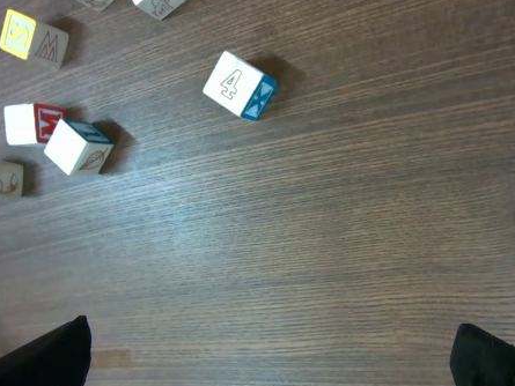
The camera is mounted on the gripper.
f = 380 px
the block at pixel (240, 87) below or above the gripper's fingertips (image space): above
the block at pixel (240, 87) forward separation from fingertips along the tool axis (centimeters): 16.5
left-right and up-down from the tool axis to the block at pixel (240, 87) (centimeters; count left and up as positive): [2.0, 4.1]
